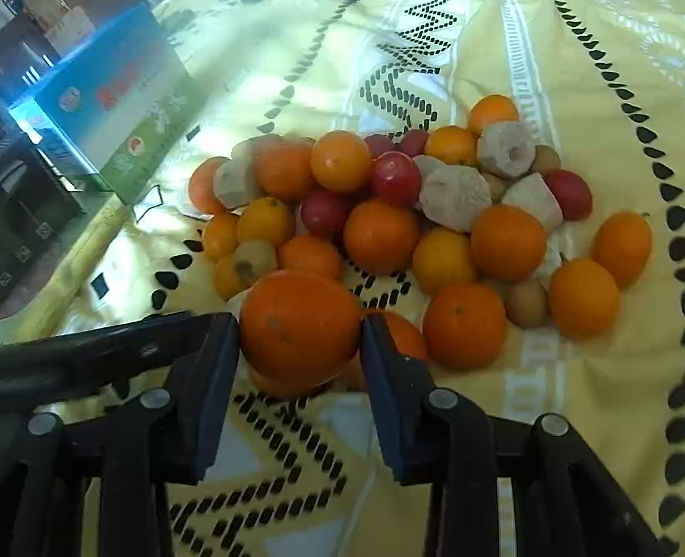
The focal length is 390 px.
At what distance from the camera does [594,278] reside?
150 mm

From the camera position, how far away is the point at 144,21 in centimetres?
30.0

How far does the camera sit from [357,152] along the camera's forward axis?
0.20 m

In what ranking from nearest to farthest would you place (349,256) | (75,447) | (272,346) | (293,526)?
(75,447) < (272,346) < (293,526) < (349,256)

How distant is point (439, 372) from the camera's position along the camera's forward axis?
0.563ft

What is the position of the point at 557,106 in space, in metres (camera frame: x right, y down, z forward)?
(0.164, -0.119, 0.231)

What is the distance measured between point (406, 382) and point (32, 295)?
0.32 metres

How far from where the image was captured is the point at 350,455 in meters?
0.17

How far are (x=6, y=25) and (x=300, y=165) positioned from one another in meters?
2.10

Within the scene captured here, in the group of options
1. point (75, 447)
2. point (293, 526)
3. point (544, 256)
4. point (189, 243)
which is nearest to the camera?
point (75, 447)

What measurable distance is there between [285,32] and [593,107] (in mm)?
392

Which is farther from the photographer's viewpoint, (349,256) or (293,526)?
(349,256)

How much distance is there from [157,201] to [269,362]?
26.7 centimetres

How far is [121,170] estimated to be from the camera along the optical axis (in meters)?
0.32

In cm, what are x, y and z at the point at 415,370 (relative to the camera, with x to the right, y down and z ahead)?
(1.9, 2.4, 9.7)

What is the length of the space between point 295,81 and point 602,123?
0.951 ft

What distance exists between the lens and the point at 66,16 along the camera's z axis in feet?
3.57

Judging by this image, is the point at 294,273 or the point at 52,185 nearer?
the point at 294,273

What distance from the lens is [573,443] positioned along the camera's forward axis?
0.07 meters

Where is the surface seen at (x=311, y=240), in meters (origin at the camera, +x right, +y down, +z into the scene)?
(-0.017, -0.022, 0.215)

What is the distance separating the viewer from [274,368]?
0.11 metres

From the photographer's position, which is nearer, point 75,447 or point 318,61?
point 75,447

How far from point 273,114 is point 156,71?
0.15 metres
